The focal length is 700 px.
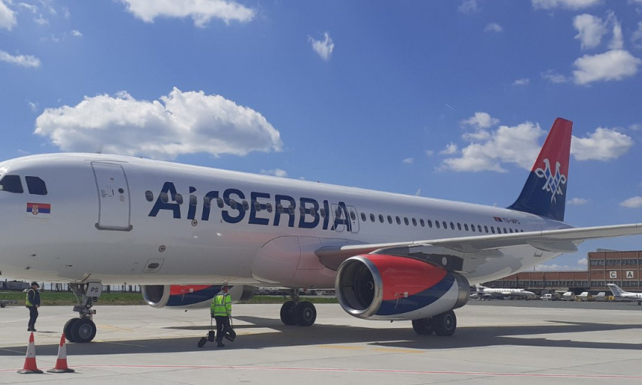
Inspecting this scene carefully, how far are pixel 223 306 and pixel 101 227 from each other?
283 cm

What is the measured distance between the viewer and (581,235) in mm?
16802

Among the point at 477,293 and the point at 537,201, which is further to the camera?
the point at 477,293

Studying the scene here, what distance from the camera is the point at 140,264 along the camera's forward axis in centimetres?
1437

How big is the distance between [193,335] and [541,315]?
2054 cm

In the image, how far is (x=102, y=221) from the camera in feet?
44.2

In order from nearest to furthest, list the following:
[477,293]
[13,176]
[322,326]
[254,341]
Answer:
[13,176] < [254,341] < [322,326] < [477,293]

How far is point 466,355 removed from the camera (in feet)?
41.9

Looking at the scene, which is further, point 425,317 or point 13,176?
point 425,317

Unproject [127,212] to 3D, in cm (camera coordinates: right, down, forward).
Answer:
(-385, 39, 1386)

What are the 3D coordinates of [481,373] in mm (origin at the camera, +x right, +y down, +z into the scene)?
(2299, 2594, 10065)

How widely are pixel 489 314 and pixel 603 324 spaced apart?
10.1m

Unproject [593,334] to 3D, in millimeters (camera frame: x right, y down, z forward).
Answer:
(7463, 3893, 19441)

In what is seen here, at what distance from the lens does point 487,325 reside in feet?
78.4

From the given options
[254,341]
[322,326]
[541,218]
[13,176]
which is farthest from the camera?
[541,218]

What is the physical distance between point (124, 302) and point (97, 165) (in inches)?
1265

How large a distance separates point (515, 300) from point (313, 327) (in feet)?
195

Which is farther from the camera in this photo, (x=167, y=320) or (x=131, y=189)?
(x=167, y=320)

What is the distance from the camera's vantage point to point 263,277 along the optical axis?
16.8m

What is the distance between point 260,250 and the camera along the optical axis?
1637cm

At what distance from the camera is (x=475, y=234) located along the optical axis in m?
22.7

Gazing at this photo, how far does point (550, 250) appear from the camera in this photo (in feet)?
67.9

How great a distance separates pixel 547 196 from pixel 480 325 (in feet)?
20.3
